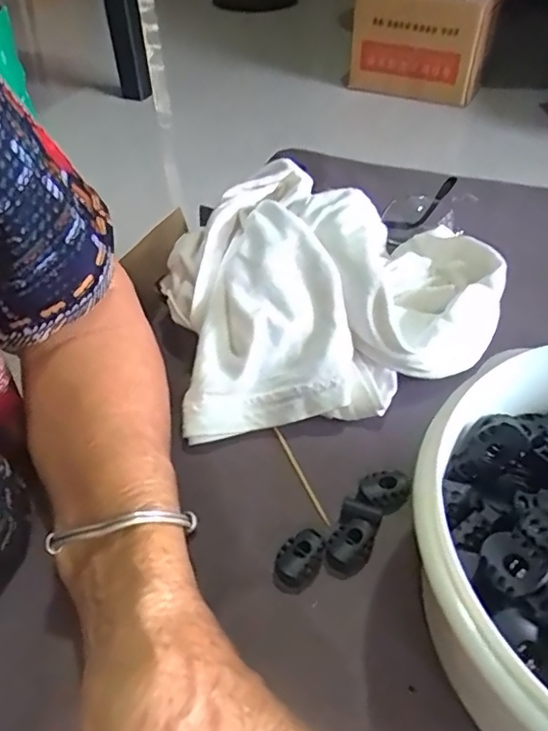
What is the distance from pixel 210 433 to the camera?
286mm

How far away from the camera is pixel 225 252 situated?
1.066 ft

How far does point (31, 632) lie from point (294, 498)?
122 millimetres

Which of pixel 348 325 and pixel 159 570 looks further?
pixel 348 325

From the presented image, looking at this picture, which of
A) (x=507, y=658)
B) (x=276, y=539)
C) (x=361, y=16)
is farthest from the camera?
(x=361, y=16)

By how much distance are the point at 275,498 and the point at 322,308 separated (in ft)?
0.326

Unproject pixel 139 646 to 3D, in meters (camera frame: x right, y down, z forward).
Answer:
(-0.039, 0.081, 0.165)

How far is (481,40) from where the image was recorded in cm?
185.8

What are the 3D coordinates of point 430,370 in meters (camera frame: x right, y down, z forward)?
(0.082, 0.003, 0.300)

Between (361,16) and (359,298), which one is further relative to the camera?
(361,16)

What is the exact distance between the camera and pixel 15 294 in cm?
25.0

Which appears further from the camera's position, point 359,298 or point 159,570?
point 359,298

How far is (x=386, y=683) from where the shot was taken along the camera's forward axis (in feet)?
0.697

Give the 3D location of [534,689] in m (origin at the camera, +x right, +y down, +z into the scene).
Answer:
(0.064, 0.080, 0.141)

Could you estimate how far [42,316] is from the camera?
26.3cm

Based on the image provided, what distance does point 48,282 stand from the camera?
25.2cm

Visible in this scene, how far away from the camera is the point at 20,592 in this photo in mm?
243

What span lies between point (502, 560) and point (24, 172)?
22.0 cm

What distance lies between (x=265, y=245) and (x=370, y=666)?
0.205m

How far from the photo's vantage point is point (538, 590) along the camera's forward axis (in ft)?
0.537

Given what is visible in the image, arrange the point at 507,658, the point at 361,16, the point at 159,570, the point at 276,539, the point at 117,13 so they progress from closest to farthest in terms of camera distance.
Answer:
the point at 507,658, the point at 159,570, the point at 276,539, the point at 117,13, the point at 361,16

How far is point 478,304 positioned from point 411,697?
0.188 metres
